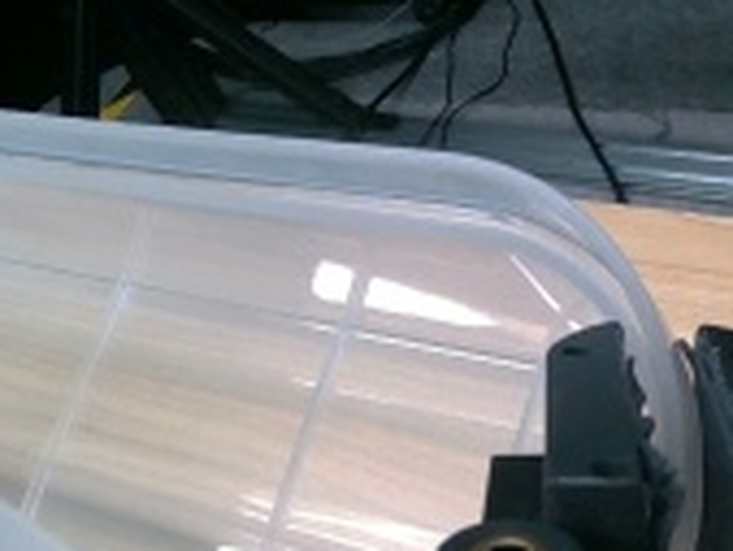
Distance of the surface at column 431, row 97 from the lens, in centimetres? 153.0 centimetres
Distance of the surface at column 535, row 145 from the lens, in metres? 1.362 metres
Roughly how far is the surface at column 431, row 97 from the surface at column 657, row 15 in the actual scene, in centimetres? 37.8 centimetres
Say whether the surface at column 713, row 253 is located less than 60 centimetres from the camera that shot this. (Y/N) Y
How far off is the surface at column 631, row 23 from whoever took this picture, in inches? 57.4 inches
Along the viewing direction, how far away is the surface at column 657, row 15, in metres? 1.448 metres
